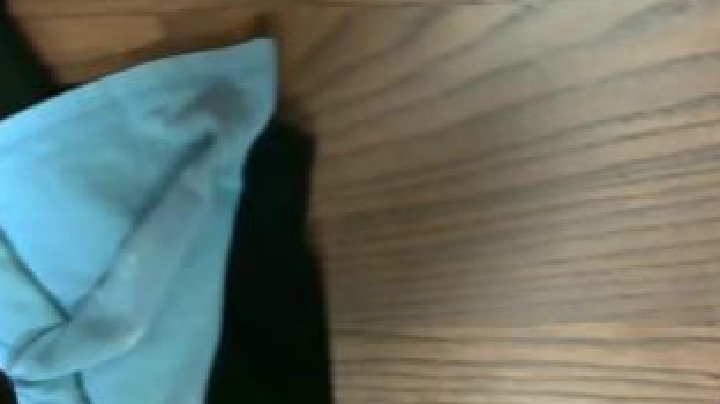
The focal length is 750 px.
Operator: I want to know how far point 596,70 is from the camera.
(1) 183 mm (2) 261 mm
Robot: (2)
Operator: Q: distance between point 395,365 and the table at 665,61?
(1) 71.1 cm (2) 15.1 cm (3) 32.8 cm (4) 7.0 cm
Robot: (2)
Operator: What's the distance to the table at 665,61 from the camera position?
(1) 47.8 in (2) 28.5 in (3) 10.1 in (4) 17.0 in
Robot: (3)
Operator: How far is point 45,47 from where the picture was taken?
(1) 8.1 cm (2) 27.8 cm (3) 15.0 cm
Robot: (2)
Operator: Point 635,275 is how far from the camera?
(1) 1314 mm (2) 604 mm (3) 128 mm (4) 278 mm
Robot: (4)
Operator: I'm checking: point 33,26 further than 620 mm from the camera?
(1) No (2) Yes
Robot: (1)
